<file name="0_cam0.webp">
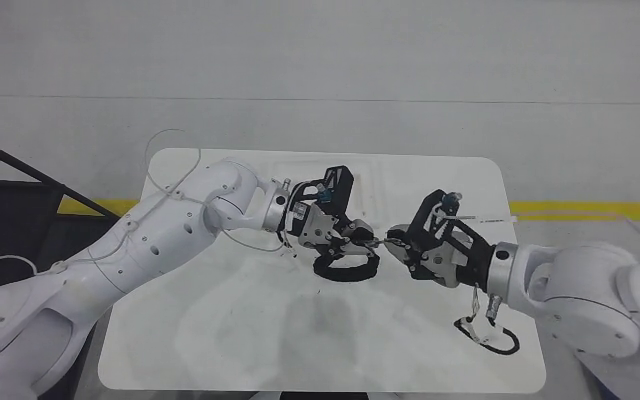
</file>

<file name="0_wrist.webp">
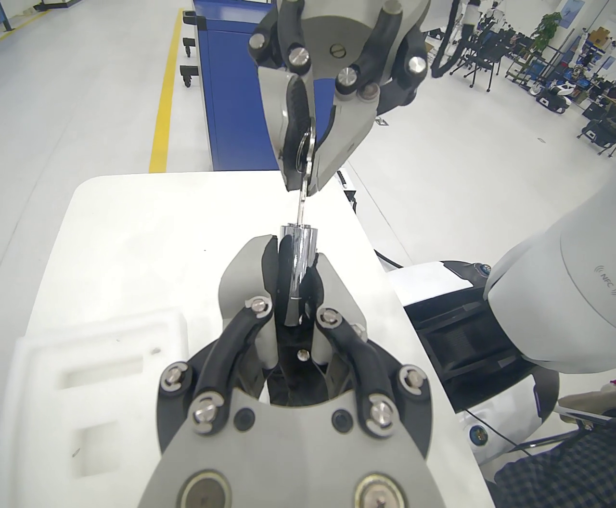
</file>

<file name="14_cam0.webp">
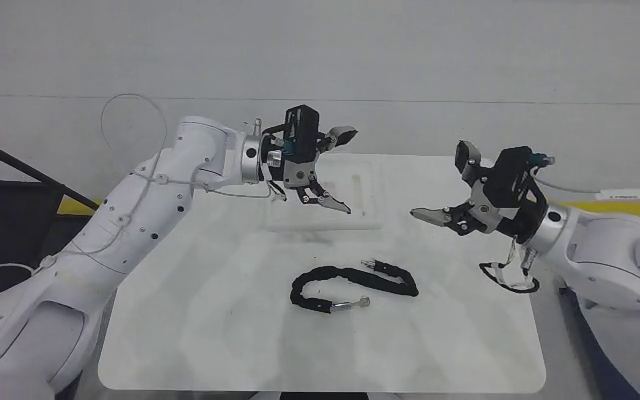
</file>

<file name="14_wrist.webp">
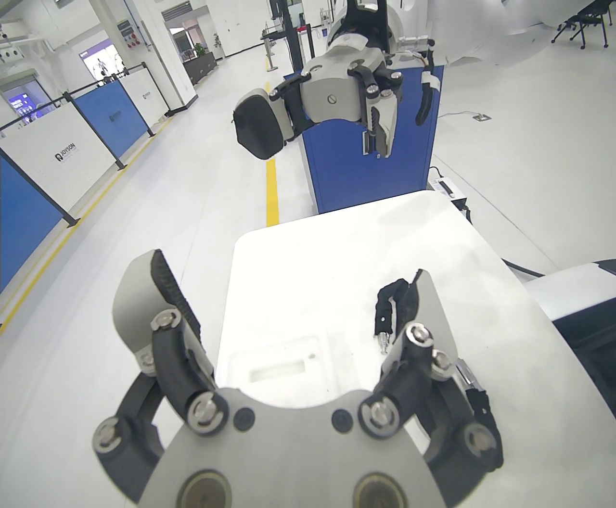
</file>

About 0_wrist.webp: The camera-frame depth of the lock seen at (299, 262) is 10.9 cm.
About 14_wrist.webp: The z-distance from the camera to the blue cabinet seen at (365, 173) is 117.9 cm.
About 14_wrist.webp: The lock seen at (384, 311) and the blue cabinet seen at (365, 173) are 94.3 cm apart.
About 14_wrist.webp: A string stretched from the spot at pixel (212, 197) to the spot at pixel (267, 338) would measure 200.9 cm.
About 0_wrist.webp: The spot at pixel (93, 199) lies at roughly 44.9 cm from the camera.
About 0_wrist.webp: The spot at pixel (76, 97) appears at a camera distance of 172.7 cm.
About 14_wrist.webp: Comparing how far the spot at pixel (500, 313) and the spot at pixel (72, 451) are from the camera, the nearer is the spot at pixel (500, 313).
